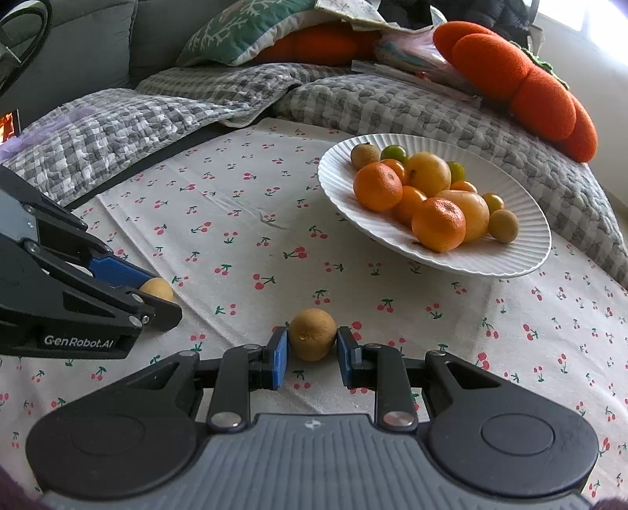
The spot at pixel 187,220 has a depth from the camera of 24.4 cm.
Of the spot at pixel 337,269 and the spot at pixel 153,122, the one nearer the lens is the spot at pixel 337,269.
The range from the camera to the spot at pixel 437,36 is 36.4 cm.
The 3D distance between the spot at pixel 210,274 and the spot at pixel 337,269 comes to 9.2 cm.
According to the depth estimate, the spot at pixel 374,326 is 17.8 cm from the camera.
